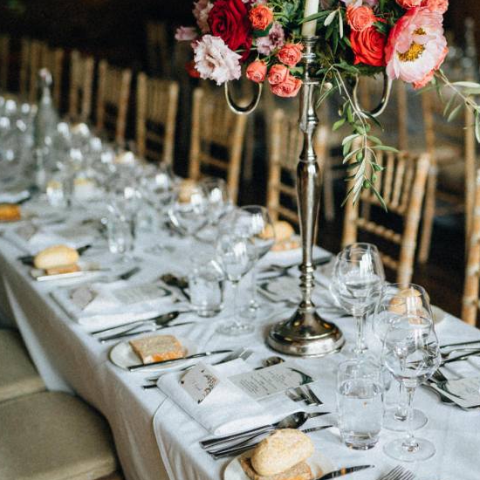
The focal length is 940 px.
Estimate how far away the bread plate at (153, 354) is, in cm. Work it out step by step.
Edges: (110, 360), (183, 341)
Actual size ≈ 15.9 cm
Size in the image = √((183 - 110)² + (360 - 341)²) = 75 px
Depth = focal length · actual size / size in the image = 940 · 15.9 / 75 = 199.3 cm
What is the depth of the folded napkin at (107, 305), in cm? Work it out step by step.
Edges: (62, 309), (175, 294)
Actual size ≈ 27.8 cm
Size in the image = √((175 - 62)² + (309 - 294)²) = 114 px
Depth = focal length · actual size / size in the image = 940 · 27.8 / 114 = 229.2 cm
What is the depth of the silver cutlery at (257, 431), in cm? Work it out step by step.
Edges: (202, 449), (329, 411)
Actual size ≈ 23.6 cm
Size in the image = √((329 - 202)² + (449 - 411)²) = 133 px
Depth = focal length · actual size / size in the image = 940 · 23.6 / 133 = 166.8 cm
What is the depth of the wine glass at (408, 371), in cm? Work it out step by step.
Edges: (411, 315), (411, 461)
Actual size ≈ 26.1 cm
Size in the image = 461 - 315 = 146 px
Depth = focal length · actual size / size in the image = 940 · 26.1 / 146 = 168.0 cm
